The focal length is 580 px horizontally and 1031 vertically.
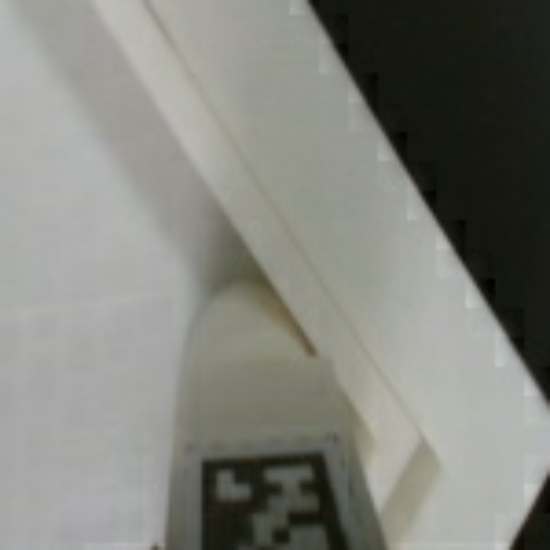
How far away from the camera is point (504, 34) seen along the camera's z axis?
0.470 ft

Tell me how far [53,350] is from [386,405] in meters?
0.080

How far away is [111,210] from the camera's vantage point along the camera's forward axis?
0.448 feet

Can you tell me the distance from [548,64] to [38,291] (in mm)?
127

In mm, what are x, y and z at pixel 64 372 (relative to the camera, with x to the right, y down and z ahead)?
(-52, 14, 141)

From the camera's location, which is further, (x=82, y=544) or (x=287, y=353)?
(x=82, y=544)

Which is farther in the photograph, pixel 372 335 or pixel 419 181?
pixel 419 181

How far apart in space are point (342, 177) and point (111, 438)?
7.1cm

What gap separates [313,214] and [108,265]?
0.176ft

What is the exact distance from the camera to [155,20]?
0.107 metres

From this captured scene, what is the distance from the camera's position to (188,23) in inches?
4.23

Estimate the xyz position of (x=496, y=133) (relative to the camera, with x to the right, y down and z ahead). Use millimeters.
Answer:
(54, -19, 146)

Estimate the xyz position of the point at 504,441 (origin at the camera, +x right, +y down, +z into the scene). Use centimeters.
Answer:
(4.9, 2.0, 12.7)

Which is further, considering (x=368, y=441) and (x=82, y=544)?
(x=82, y=544)

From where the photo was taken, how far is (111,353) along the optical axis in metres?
0.141

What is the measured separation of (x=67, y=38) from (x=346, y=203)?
67 millimetres

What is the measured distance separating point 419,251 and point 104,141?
0.237 ft

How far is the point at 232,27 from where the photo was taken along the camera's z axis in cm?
10.8

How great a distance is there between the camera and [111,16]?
4.18 inches

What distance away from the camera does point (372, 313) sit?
119 mm

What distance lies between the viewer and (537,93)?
0.479 ft
